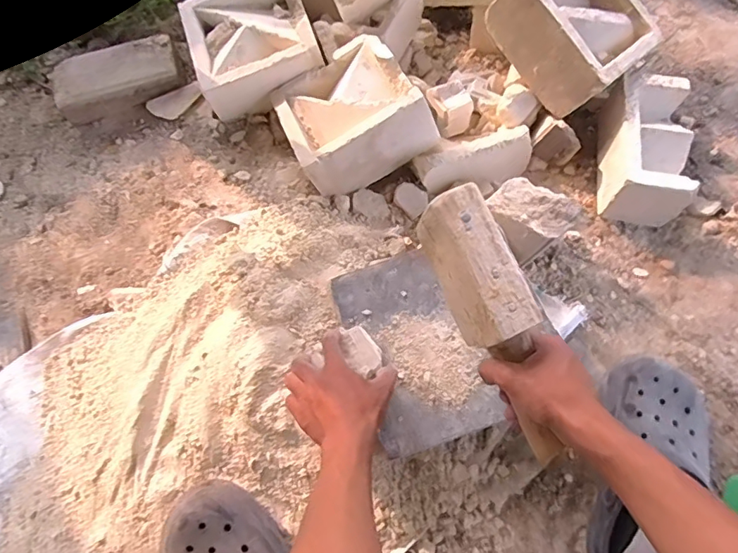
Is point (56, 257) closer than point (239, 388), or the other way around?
point (239, 388)

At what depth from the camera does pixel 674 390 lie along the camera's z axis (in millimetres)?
588

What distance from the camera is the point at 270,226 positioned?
0.741 meters

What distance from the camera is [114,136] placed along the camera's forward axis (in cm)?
87.2

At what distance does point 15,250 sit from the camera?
797 mm

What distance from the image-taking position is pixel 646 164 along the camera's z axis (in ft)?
2.336

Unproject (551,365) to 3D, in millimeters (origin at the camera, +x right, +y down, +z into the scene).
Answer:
(163, 79, 454)

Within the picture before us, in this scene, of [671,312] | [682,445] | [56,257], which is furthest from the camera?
[56,257]

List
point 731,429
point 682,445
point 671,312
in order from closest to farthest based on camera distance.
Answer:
point 682,445, point 731,429, point 671,312

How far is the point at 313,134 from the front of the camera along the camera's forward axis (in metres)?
0.790

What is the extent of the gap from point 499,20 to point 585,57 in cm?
13.4

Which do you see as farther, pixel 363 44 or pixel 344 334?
pixel 363 44

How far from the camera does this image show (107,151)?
33.86 inches

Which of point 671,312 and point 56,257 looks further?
point 56,257

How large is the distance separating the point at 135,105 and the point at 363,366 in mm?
632

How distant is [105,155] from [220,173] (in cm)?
20.8

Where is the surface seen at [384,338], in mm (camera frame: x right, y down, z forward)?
(20, 77, 635)

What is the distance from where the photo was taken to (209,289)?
68.8 centimetres

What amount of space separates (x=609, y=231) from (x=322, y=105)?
1.550ft

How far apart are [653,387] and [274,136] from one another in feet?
2.160

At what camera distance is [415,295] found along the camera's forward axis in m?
0.658

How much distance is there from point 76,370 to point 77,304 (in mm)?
110

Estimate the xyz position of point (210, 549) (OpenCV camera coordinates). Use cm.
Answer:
(-15.9, 27.4, 50.9)
